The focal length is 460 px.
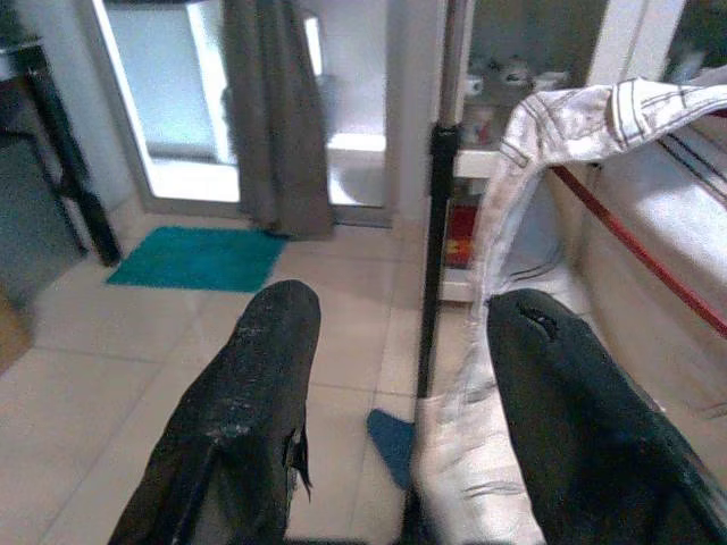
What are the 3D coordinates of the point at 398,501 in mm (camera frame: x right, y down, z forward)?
(56, 435, 870)

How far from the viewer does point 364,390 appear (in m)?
1.056

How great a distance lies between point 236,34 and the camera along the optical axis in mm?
1154

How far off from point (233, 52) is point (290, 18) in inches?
6.77

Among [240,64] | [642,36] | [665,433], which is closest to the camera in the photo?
[665,433]

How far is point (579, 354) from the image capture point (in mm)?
70

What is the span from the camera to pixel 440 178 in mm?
459

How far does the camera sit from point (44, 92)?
117.8 cm

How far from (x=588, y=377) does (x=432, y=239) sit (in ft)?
1.457

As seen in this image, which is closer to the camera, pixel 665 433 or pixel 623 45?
pixel 665 433

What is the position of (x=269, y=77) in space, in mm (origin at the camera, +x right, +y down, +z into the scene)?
(-262, -515, 1206)

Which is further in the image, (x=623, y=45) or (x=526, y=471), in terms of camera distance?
(x=623, y=45)

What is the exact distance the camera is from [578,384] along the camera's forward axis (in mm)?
66

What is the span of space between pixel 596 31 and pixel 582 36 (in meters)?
0.033

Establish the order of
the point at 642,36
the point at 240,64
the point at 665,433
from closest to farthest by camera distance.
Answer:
the point at 665,433
the point at 642,36
the point at 240,64

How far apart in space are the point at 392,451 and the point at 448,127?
2.337 ft

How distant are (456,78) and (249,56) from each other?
3.064ft

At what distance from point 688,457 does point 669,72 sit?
1141 mm

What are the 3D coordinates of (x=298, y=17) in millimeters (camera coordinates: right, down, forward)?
(-177, -639, 1139)

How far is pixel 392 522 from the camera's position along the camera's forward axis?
840 mm

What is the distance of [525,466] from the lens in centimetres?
8.0

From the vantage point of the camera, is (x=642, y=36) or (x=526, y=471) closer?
(x=526, y=471)

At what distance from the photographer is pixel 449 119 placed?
1.399 feet
